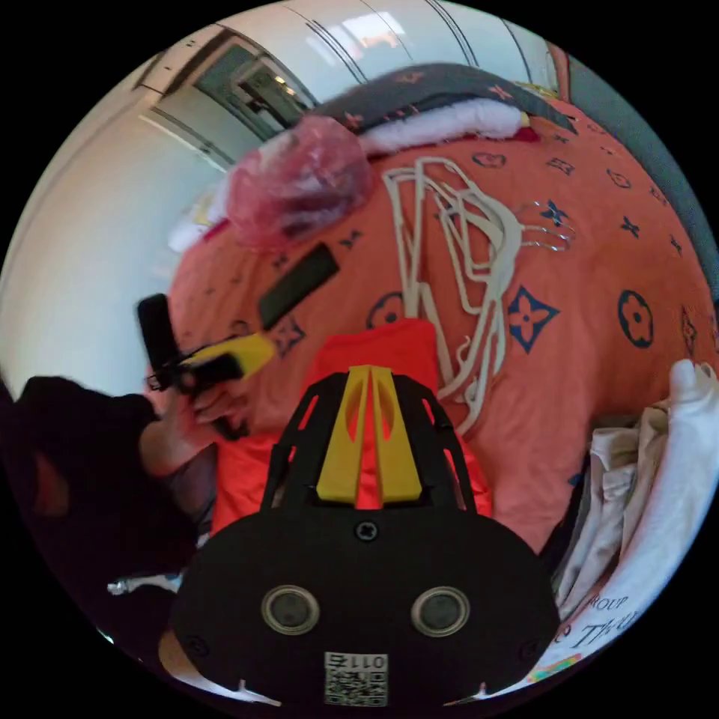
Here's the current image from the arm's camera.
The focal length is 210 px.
How far into the scene is pixel 538,321, counting from the camera, in centimeters? No need to be exact.
about 16 centimetres
Can you measure pixel 408,481 to pixel 338,199, in centimeters? No need to be exact.
about 39 centimetres
What is the direct line distance between pixel 538,321 and pixel 508,249, in centimeters? No need to be exact.
about 9 centimetres
Could you estimate how far pixel 338,199 is from the camera, in centimeters? No need to be exact.
about 29 centimetres
How far does the camera sit from pixel 432,191, in centimeters? No need to be exact.
about 24 centimetres
If you measured straight from pixel 531,464 to pixel 432,191 with a ruler, what would you get, in centimeters? No need to be exact.
about 37 centimetres
farther from camera: pixel 251,413 than pixel 508,249?
yes
Figure out whether pixel 531,464 or pixel 408,481 is nearer the camera.
pixel 408,481
